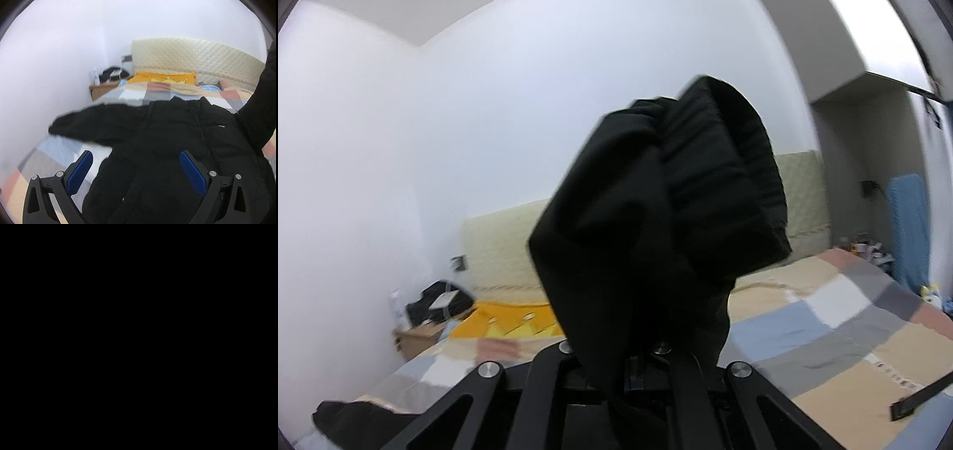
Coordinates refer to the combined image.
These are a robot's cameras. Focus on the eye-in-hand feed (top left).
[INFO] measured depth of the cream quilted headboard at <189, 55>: 813 millimeters
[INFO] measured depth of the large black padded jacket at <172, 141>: 292 millimeters
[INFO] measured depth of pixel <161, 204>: 143 millimeters
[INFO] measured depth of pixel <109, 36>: 1089 millimeters
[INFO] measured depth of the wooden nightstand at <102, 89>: 1094 millimeters
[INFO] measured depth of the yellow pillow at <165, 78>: 861 millimeters
